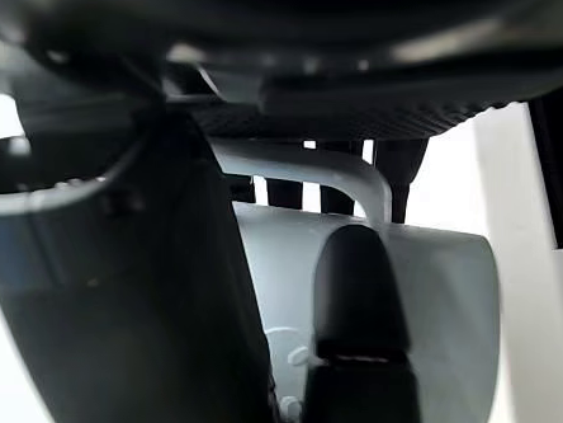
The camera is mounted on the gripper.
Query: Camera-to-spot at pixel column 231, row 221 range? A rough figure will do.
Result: about 63 millimeters
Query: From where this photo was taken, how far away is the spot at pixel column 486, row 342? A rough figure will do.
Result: about 97 millimeters
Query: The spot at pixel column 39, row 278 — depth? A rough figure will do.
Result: about 47 millimeters
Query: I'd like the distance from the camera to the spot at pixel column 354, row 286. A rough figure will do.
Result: about 83 millimeters
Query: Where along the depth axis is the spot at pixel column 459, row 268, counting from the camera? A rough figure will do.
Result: about 93 millimeters
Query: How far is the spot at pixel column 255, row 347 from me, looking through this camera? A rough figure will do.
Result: about 67 millimeters
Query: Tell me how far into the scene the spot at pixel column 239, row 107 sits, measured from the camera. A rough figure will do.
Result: about 69 millimeters
